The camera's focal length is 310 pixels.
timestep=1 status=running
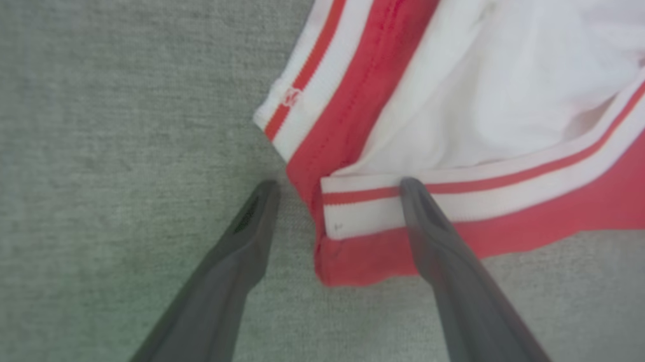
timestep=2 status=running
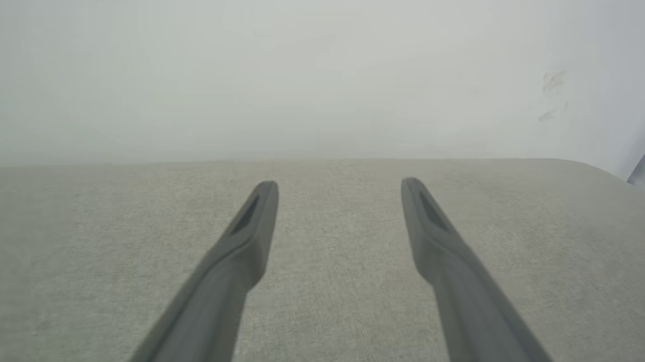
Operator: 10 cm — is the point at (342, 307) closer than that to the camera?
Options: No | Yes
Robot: No
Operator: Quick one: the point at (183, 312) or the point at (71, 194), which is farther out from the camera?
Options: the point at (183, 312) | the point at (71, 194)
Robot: the point at (71, 194)
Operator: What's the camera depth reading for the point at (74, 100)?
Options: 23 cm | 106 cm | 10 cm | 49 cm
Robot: 49 cm
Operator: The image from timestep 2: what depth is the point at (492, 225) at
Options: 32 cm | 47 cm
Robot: 32 cm
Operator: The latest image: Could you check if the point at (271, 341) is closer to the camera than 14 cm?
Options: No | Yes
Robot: No
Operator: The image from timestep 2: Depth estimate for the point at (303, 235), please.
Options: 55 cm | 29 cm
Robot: 29 cm
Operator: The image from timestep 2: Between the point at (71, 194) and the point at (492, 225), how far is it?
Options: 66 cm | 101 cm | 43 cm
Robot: 43 cm
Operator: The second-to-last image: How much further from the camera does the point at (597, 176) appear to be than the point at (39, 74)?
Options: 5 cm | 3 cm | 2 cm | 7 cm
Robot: 3 cm
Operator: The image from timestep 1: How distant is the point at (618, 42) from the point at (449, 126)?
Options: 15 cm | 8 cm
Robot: 8 cm
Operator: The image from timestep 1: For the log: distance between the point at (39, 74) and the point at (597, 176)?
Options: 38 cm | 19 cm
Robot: 19 cm
